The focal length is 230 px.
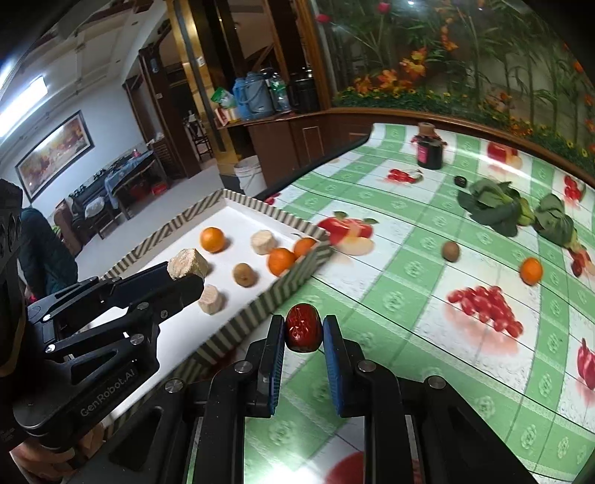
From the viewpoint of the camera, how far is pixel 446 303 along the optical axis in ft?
0.622

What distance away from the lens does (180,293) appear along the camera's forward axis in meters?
0.129

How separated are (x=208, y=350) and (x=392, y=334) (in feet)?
0.524

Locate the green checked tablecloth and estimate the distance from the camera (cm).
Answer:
[409,268], 23.0 cm

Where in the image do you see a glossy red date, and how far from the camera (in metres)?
(302,332), 0.115 metres

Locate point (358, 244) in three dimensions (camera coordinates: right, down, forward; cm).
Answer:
(7.2, -2.5, 27.3)

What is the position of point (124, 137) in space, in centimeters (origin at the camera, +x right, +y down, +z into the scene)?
(-358.4, -260.9, 312.9)

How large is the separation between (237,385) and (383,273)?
0.203 m

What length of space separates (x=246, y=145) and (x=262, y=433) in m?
2.222

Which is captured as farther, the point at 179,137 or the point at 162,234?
the point at 179,137

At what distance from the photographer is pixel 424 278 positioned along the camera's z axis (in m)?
0.216

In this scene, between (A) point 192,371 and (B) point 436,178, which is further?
(B) point 436,178

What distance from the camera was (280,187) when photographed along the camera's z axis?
40.7 cm

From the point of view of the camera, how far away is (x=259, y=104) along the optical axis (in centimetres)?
128.3

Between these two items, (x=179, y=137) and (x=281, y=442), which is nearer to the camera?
(x=281, y=442)

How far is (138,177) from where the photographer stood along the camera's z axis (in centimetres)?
295.9

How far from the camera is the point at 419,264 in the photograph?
0.231 m

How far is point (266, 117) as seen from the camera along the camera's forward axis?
4.450 ft

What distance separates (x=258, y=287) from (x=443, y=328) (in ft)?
0.636
